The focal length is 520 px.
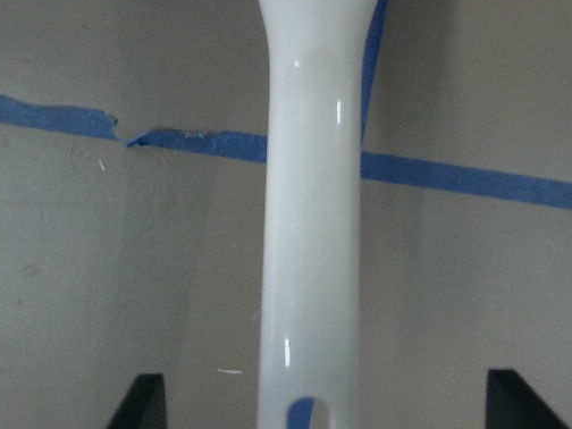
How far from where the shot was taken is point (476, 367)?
211 mm

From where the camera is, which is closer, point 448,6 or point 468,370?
point 448,6

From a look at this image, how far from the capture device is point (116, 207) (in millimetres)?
194

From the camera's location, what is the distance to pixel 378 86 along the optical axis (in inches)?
7.21

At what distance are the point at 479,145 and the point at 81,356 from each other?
6.79 inches

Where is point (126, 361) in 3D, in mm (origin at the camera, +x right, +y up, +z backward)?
(-63, -58, -210)

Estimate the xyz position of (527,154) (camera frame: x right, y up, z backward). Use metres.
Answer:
(0.088, 0.022, -0.189)

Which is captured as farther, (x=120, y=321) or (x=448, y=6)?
(x=120, y=321)

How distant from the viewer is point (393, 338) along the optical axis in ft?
0.68

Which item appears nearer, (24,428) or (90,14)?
(90,14)

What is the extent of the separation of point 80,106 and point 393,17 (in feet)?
0.37

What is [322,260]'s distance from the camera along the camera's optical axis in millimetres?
122

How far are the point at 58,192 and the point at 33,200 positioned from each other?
0.033ft

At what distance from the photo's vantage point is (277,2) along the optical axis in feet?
0.41

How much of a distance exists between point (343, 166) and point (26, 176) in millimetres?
128

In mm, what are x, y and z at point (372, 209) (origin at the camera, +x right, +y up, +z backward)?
(32, 2, -194)

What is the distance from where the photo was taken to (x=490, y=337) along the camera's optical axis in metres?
0.21

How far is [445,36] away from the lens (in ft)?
0.59

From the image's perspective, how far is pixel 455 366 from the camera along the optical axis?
210 mm

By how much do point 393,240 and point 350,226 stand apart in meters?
0.08

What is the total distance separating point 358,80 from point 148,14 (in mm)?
89
